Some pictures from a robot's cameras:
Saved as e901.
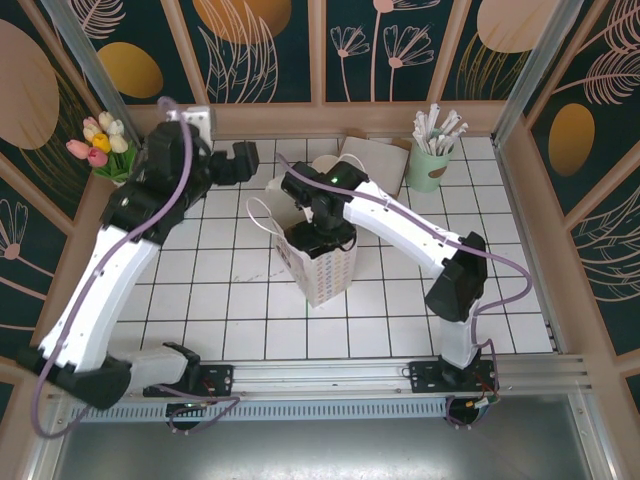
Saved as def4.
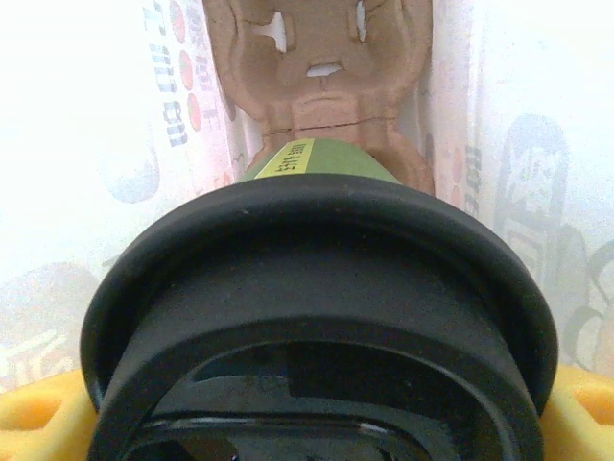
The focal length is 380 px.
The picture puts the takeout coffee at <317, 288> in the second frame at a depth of 63 mm.
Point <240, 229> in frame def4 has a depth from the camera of 73 mm.
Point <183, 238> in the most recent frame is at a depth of 71 mm.
